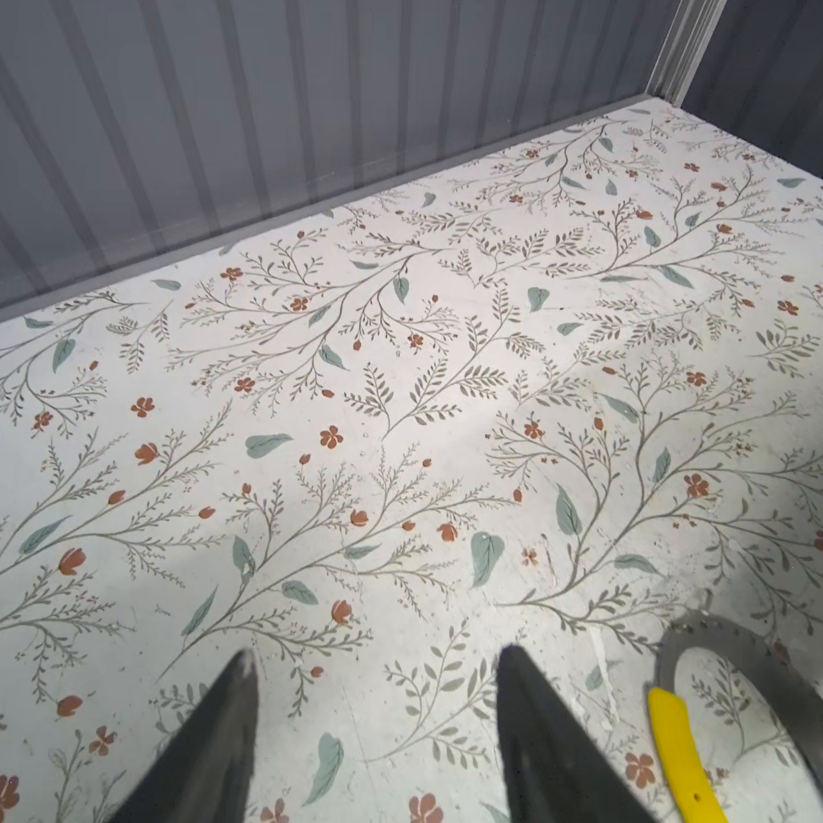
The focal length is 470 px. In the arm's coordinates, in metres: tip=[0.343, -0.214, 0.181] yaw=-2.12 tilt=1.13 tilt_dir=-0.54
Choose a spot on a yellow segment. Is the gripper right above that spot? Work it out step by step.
Yellow segment: pixel (669, 714)
Going straight down, the gripper lands at: (381, 750)
Error right in the picture ≈ 0.143 m
Error up in the picture ≈ 0.011 m
Picture right, in the arm's axes = (cos(yaw), sin(yaw)) = (cos(-2.12), sin(-2.12)) = (-0.522, -0.853)
Picture up, in the arm's axes = (-sin(yaw), cos(yaw)) = (0.853, -0.522)
Move = error right · picture right + error up · picture up = 0.143 · (-0.522, -0.853) + 0.011 · (0.853, -0.522) = (-0.065, -0.128) m
Goal = tip + move = (0.343, -0.214) + (-0.065, -0.128) = (0.278, -0.342) m
Length of the move = √((-0.065)² + (-0.128)²) = 0.144 m
Lined up (within 0.02 m)? 0.144 ≥ 0.02, so no
